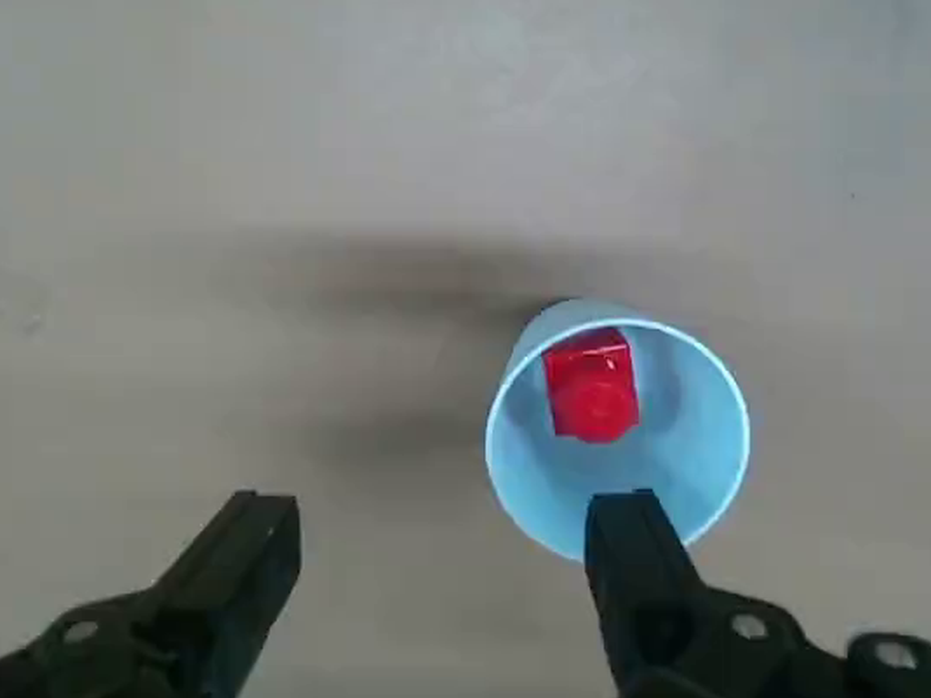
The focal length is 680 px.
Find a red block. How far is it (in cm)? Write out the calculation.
Position in the image: (592, 387)
Endpoints: (548, 395), (634, 381)
Apparent size = sqrt((634 - 548)^2 + (395 - 381)^2) = 87 px
Physical size: about 2.9 cm
Depth = focal length * physical size / apparent size = 680 * 2.9 / 87 = 22.7 cm
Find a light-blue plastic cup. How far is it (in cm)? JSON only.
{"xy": [684, 451], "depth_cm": 22.6}
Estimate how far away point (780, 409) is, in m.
0.279
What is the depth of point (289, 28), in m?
0.249
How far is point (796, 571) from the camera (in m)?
0.293
